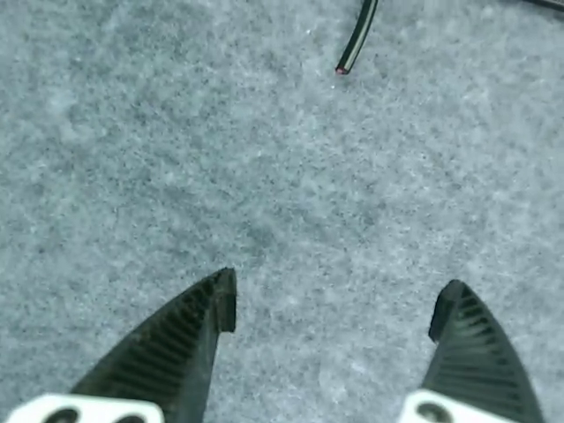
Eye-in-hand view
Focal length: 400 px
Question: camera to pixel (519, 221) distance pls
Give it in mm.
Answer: 164 mm.

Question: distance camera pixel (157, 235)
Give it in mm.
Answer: 158 mm.

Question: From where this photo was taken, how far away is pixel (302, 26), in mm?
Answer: 161 mm.

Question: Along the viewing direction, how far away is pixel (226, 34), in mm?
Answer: 160 mm.

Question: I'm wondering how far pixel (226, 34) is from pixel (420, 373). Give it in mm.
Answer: 156 mm.

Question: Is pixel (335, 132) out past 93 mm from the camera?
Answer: Yep.

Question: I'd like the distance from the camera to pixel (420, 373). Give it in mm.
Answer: 162 mm.

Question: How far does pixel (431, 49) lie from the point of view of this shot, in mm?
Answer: 163 mm.

